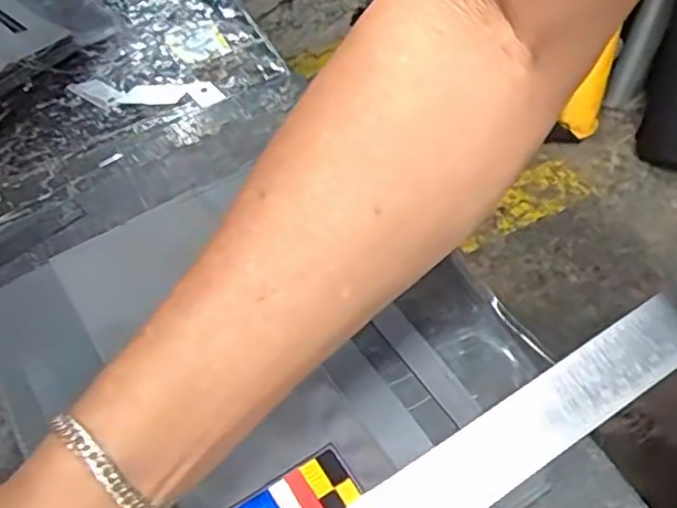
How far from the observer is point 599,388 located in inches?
11.63

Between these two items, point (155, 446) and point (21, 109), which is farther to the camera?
point (21, 109)

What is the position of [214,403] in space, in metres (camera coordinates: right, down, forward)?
(-0.042, 0.050, 0.223)

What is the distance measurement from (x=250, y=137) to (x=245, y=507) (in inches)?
8.20

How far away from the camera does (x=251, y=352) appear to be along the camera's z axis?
0.737 ft

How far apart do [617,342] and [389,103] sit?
0.161 metres

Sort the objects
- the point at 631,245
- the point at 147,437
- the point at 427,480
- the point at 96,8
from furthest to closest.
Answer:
the point at 631,245
the point at 96,8
the point at 427,480
the point at 147,437

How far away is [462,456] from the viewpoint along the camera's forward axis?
0.914 ft

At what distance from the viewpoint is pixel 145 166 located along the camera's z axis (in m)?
0.382

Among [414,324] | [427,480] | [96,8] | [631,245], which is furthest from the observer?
[631,245]

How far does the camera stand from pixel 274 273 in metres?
0.225

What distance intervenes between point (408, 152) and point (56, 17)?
0.383 meters

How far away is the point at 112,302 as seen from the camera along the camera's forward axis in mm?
336

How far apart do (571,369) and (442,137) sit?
0.132m

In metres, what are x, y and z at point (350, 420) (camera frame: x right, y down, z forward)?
(0.005, 0.072, 0.291)

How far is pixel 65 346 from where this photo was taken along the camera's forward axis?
1.076ft

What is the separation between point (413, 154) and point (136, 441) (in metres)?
0.132

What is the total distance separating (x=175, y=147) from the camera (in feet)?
1.276

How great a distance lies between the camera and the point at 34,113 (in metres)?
0.446

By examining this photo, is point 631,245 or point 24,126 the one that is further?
point 631,245

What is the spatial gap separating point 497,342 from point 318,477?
0.102 m

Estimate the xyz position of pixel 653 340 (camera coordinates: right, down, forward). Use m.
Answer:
(0.141, 0.039, 0.307)

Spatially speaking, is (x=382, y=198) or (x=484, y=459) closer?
(x=382, y=198)
